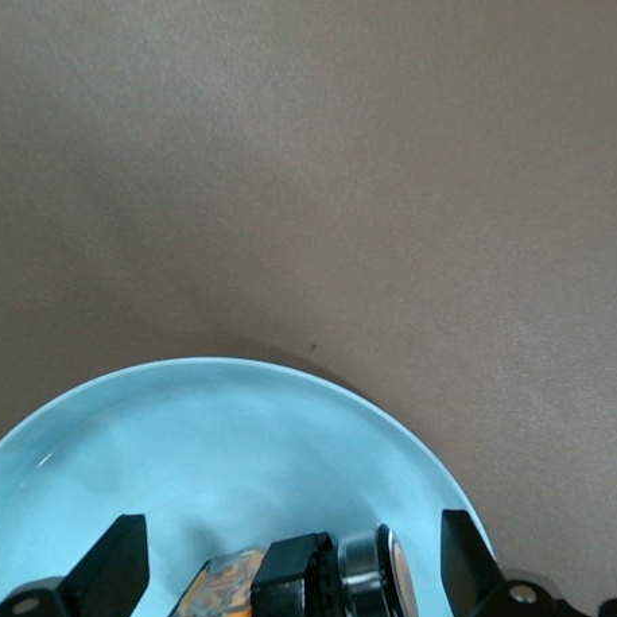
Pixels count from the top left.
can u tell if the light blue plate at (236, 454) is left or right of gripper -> Going by the photo, left.
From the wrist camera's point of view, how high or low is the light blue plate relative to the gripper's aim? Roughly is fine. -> I'd say 2 cm up.
